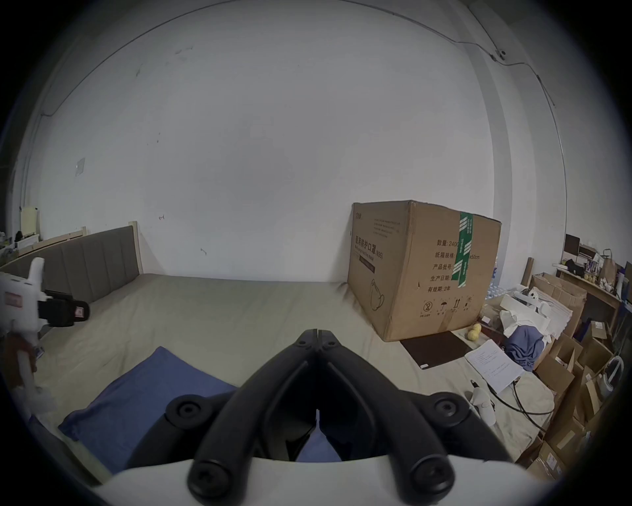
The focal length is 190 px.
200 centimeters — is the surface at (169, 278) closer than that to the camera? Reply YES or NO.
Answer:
YES
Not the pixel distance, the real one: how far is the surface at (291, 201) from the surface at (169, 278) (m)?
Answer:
0.955 meters
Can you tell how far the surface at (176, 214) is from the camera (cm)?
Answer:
98.6 centimeters
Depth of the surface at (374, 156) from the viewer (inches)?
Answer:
40.9 inches
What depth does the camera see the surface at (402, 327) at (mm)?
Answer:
599 millimeters
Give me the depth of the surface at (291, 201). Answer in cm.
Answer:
106.1 centimeters
